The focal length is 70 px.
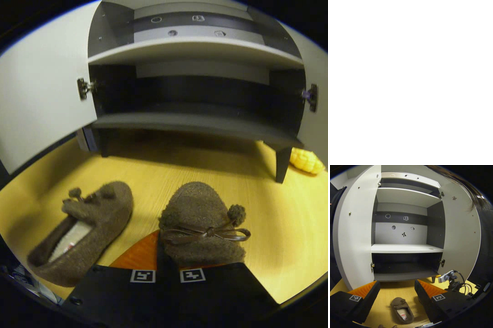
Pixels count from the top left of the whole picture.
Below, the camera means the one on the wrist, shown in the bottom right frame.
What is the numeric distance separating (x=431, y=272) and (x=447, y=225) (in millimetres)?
394

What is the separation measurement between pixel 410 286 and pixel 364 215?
56.5cm

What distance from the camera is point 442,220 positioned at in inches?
18.69

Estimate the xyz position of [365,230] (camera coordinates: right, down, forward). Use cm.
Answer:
(-17.1, -7.3, 23.0)

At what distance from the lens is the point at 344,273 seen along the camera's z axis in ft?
0.283

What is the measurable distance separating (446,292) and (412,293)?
42.6 centimetres

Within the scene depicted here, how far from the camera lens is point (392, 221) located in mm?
577

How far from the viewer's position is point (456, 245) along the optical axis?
36.9 centimetres

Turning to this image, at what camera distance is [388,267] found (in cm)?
51.1

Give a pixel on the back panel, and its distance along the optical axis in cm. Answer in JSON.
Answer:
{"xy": [401, 226], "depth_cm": 61.2}

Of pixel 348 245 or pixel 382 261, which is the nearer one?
pixel 348 245

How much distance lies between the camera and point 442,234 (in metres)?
0.491

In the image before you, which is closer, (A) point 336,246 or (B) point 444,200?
(A) point 336,246

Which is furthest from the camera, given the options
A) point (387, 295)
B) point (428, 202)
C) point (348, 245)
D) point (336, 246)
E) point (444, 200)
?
point (428, 202)

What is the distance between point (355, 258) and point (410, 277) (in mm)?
353

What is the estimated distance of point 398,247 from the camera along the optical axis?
17.53 inches

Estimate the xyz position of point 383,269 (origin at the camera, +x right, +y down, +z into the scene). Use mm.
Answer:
(-196, 190, 461)

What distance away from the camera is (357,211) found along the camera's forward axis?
131 millimetres
